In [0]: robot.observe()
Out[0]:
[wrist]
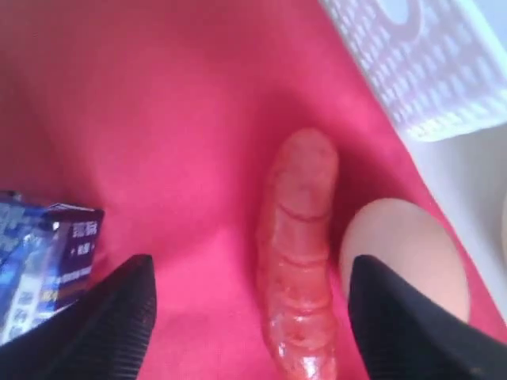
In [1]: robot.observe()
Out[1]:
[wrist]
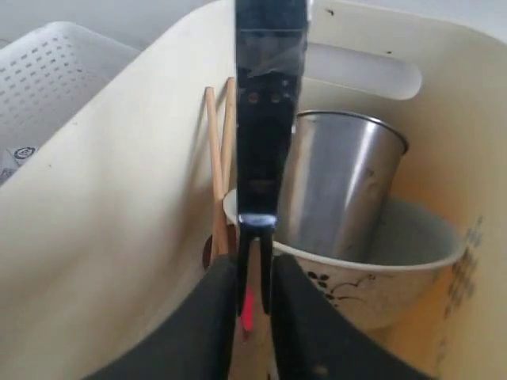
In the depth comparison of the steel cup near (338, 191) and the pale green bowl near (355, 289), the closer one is the pale green bowl.
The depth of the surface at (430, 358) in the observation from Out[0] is 6.8 cm.
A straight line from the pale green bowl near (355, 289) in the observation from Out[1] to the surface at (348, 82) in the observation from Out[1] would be 13.2 cm long.
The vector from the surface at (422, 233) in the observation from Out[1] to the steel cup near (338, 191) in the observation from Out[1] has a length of 5.4 cm.
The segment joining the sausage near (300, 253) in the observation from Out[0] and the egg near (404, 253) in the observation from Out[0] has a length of 3.5 cm.
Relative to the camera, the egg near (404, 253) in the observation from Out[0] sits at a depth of 12.8 cm.
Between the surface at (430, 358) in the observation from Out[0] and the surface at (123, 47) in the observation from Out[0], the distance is 15.9 cm.
